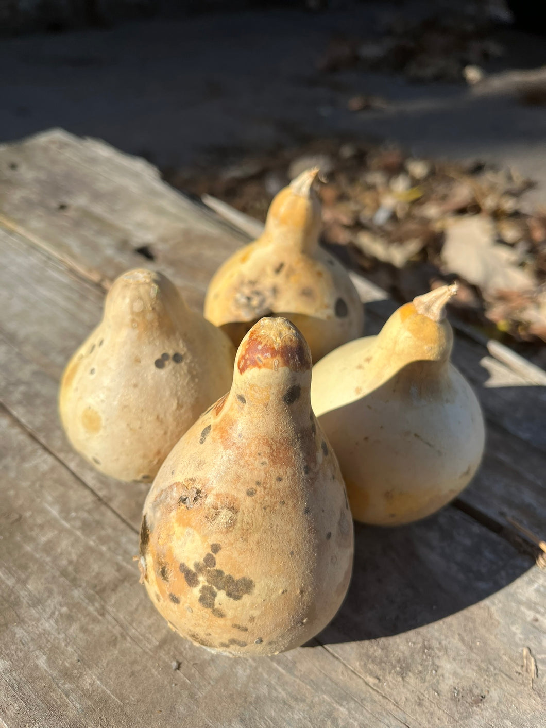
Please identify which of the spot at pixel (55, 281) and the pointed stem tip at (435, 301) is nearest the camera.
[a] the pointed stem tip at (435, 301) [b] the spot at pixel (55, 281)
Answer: a
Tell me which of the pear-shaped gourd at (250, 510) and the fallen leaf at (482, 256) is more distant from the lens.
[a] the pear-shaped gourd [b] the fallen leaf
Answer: b
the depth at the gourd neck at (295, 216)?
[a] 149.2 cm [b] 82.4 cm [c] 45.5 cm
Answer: c
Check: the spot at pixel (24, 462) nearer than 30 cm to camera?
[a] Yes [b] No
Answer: b
